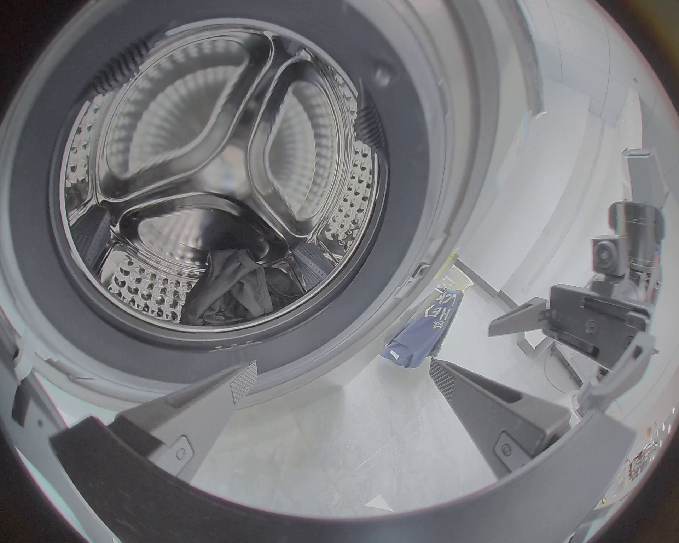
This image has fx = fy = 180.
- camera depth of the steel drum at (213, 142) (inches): 8.3
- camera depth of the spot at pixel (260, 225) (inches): 14.5
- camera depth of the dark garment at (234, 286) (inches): 9.3
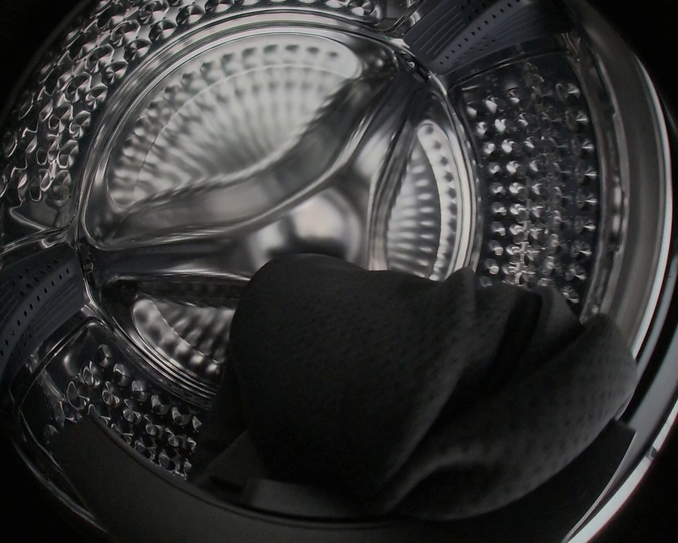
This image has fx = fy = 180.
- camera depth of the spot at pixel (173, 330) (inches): 5.0
